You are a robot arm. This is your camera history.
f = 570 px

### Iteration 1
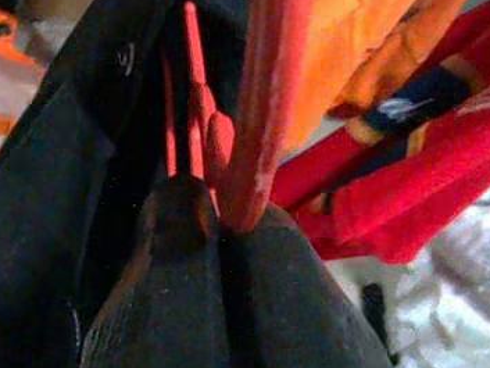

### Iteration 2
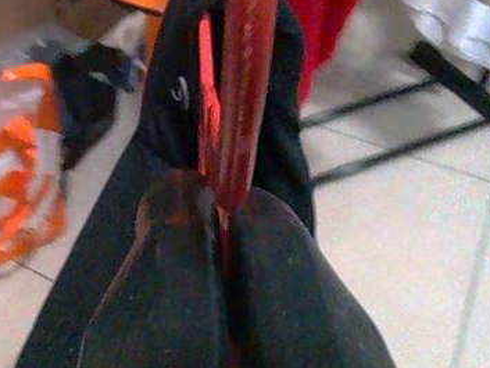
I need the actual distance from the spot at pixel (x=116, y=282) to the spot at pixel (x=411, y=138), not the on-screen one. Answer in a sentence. The distance is about 1084 mm.
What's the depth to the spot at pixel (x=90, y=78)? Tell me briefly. 995 mm.
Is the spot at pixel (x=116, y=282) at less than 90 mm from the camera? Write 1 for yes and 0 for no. 1
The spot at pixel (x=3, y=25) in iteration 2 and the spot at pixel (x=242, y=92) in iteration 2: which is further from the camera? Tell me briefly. The spot at pixel (x=3, y=25) in iteration 2, I'd say.
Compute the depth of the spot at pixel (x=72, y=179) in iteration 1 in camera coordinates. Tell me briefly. Approximately 162 mm.
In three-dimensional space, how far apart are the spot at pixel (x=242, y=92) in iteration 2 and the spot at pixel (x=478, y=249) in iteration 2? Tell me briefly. Somewhere around 962 mm.
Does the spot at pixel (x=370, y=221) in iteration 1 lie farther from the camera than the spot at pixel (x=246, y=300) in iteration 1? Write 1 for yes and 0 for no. 1
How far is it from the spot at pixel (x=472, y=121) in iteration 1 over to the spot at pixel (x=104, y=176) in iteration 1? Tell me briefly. Best guess: 462 mm.
